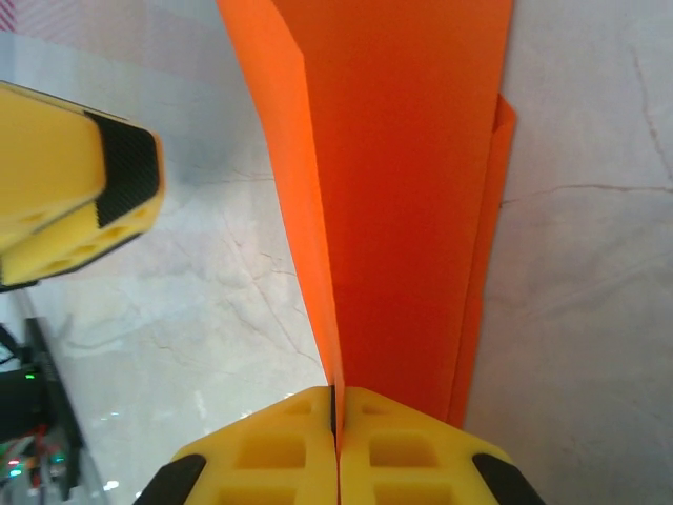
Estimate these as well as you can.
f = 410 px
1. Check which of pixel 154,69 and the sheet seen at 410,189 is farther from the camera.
Pixel 154,69.
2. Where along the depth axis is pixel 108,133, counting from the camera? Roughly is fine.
10 cm.
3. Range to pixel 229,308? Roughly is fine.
15 cm.
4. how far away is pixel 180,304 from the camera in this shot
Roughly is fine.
19 cm.
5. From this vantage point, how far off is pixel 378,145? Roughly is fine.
9 cm.
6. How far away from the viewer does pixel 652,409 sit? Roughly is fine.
6 cm.
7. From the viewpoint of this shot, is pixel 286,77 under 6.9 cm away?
No.
